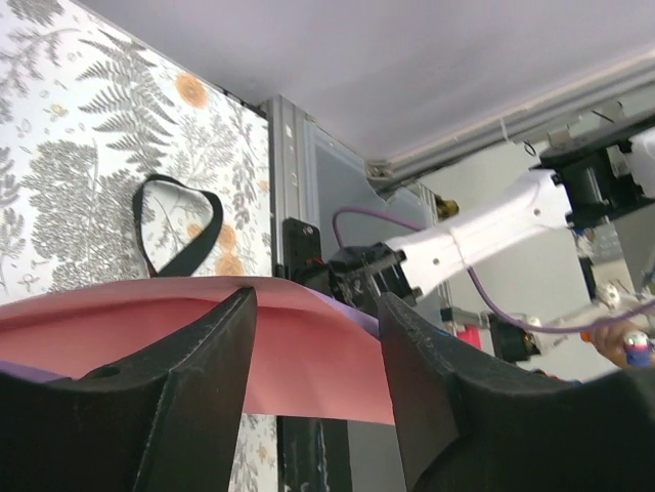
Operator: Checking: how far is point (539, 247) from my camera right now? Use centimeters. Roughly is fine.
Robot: Looks like 217 cm.
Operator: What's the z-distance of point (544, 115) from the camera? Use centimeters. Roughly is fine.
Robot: About 63 cm from the camera.
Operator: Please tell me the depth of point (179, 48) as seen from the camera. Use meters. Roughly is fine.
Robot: That's 0.47 m.
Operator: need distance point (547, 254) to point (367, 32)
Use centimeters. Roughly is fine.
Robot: It comes to 204 cm.
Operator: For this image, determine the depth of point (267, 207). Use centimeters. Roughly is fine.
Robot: 52 cm, roughly.
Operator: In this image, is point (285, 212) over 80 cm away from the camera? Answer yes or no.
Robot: No.
